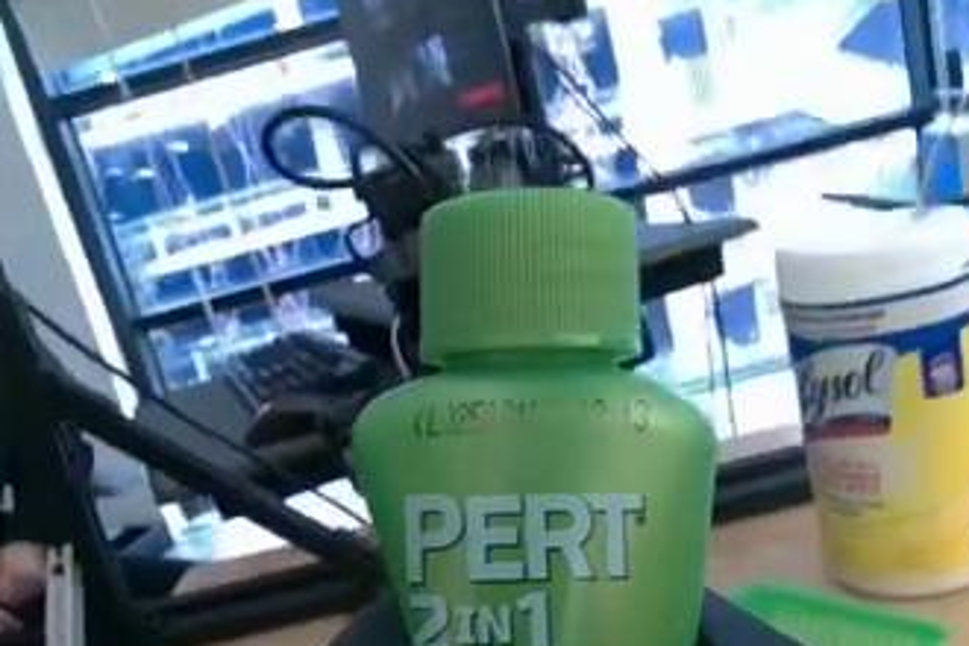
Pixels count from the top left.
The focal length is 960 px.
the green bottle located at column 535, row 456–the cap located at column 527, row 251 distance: 0.02m
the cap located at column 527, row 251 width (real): 0.02m
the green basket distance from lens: 0.45m
